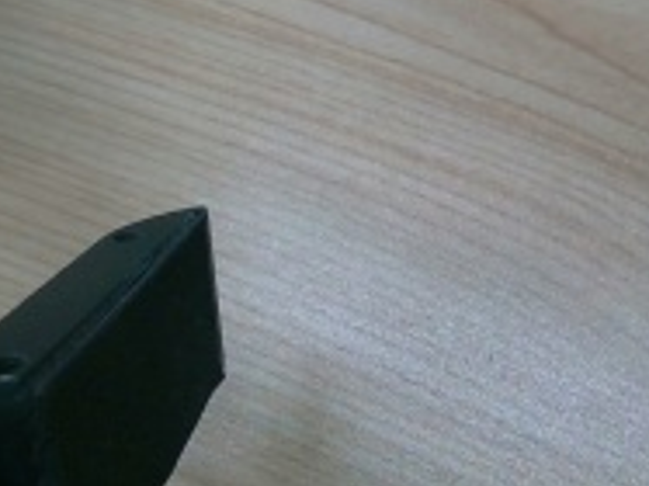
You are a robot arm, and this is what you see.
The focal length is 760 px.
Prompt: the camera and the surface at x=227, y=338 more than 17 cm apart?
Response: No.

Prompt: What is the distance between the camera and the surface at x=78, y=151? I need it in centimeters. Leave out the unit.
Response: 14.7

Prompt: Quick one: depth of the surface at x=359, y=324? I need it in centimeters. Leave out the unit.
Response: 12.1

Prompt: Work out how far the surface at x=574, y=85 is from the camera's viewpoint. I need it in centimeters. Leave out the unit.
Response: 12.8

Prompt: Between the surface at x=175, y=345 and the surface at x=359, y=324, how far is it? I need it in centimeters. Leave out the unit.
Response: 4.1

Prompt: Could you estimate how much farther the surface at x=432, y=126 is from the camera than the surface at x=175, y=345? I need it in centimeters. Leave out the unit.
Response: 4.5

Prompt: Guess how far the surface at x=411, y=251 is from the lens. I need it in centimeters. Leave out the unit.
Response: 12.4

